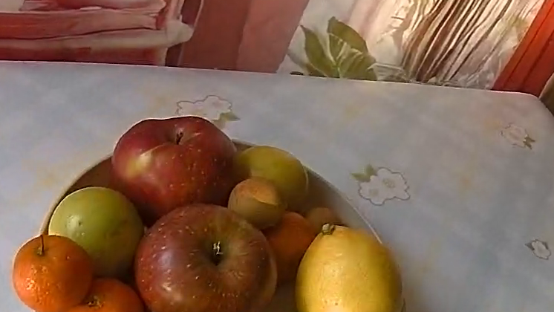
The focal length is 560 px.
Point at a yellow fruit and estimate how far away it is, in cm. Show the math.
Pixel: (348, 277)
Edges: (297, 273), (400, 281)
Apparent size = sqrt((400 - 297)^2 + (281 - 273)^2) = 103 px
Actual size: about 5.2 cm
Depth = focal length * actual size / apparent size = 560 * 5.2 / 103 = 28.3 cm
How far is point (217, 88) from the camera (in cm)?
41.2
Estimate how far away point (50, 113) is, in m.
0.329
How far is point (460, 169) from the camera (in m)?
0.457
